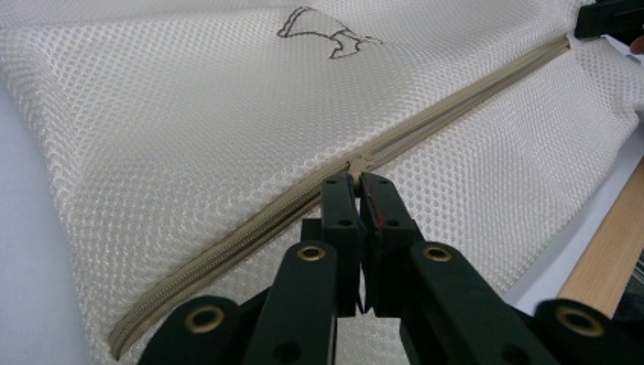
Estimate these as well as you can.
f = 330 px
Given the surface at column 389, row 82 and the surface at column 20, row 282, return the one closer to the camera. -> the surface at column 20, row 282
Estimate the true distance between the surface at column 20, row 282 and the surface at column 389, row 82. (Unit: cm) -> 19.2 centimetres
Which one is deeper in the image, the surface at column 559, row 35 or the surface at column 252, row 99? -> the surface at column 559, row 35
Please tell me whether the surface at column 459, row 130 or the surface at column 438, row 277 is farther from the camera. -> the surface at column 459, row 130
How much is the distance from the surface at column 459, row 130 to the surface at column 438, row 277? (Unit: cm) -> 13.3 centimetres
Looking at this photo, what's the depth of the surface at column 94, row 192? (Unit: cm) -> 12.9 centimetres
